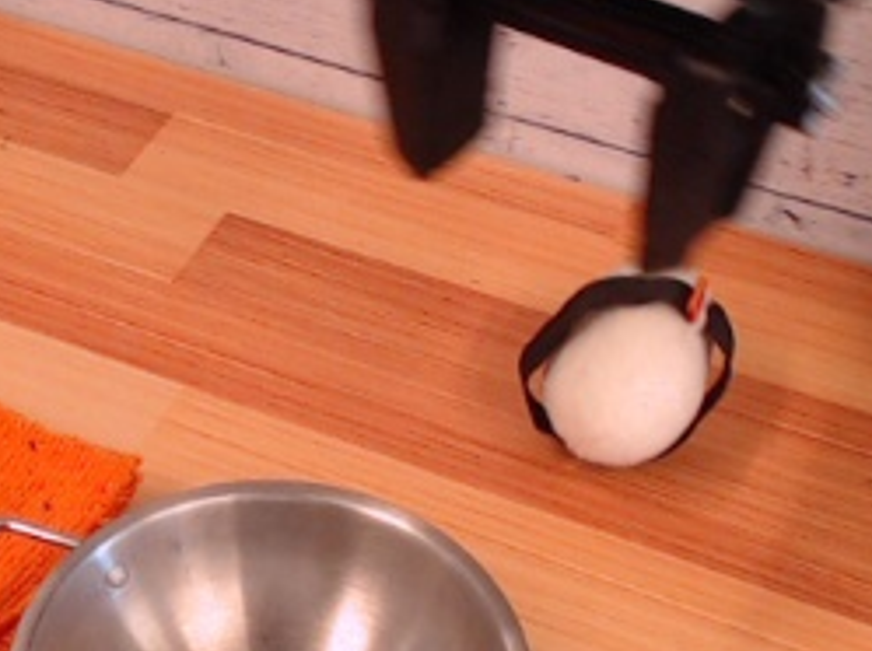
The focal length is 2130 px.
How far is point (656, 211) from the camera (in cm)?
40.8
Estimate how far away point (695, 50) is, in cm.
38.8
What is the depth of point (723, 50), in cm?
38.1
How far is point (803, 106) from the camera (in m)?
0.38
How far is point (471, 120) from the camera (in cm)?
45.0
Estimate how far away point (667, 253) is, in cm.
41.3
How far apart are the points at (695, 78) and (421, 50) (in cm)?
6.1
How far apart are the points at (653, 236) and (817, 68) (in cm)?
4.7
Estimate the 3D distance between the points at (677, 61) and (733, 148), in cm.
1.9
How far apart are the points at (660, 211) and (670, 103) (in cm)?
2.6
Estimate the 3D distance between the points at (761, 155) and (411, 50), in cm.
7.1
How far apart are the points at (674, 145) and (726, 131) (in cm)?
1.2
